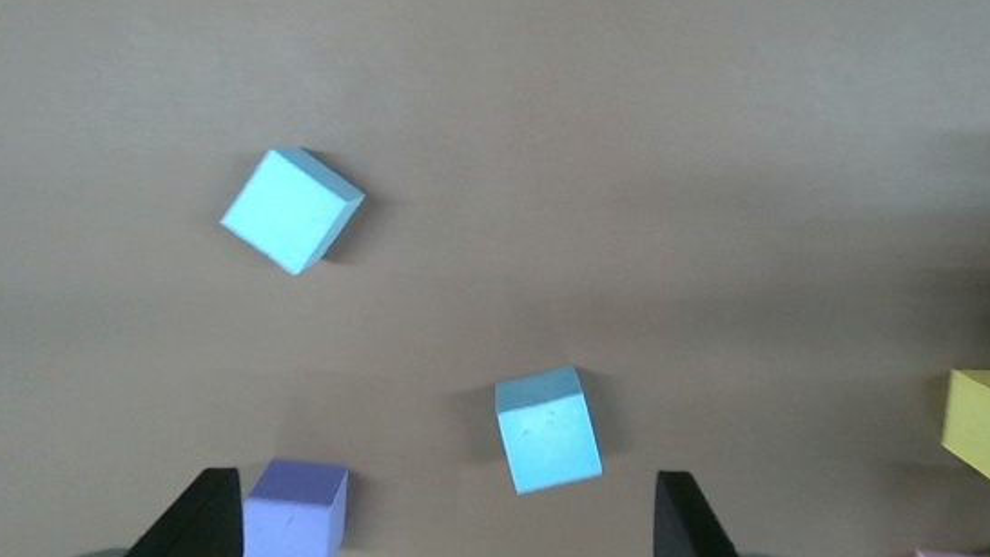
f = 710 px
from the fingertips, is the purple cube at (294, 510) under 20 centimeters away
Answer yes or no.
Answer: No
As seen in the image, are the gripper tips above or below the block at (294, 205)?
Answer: Below
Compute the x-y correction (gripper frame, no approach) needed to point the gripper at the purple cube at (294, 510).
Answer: Left by 12.7 centimeters, then down by 15.0 centimeters
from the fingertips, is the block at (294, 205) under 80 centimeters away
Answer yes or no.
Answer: Yes
